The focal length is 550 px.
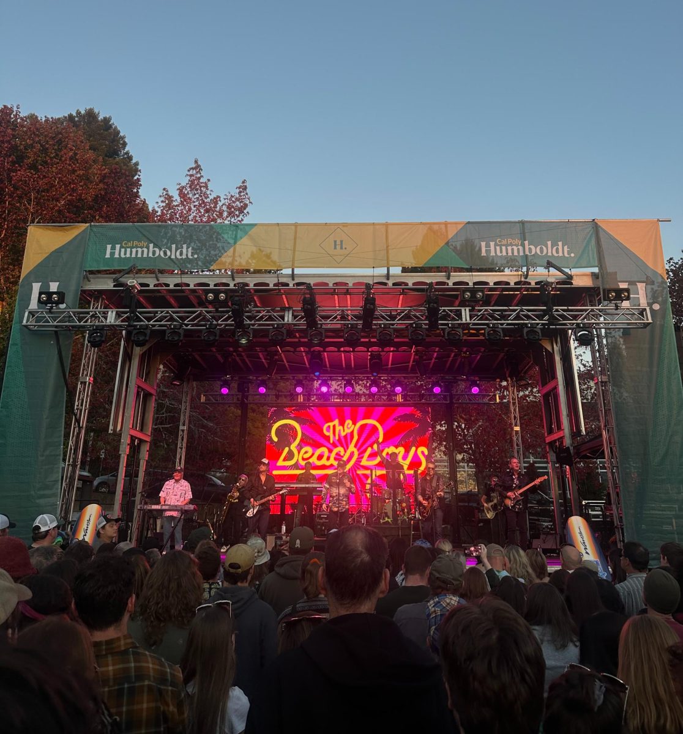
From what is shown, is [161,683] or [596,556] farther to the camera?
[596,556]

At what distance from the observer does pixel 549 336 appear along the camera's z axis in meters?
13.1

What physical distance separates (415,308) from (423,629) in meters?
9.60

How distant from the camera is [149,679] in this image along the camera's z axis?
2.02 meters

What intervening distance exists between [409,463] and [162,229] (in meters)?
9.88

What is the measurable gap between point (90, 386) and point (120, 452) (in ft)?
5.64

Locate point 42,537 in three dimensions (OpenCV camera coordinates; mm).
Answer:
(-3732, 2128, 6879)

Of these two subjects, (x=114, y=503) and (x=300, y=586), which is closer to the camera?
(x=300, y=586)

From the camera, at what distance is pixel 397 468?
16656mm

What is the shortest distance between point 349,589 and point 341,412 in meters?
15.8

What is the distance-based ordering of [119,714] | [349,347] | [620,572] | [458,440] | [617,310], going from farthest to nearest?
[458,440] > [349,347] > [617,310] > [620,572] > [119,714]

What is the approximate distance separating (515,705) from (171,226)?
12353mm

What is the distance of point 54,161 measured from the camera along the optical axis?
22.6 m

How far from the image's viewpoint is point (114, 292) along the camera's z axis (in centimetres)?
1280

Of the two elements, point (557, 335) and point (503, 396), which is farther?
point (503, 396)

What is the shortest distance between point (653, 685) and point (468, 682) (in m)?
0.98

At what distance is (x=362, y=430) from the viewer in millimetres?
17484

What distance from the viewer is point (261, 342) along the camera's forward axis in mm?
14891

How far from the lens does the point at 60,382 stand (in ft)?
39.3

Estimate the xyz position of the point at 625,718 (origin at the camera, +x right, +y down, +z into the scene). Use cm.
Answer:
(102, 126, 198)

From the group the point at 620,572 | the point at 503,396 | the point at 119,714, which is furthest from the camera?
the point at 503,396

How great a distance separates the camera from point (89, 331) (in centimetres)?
1207

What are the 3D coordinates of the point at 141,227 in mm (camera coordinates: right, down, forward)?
(-4509, -3146, 12398)
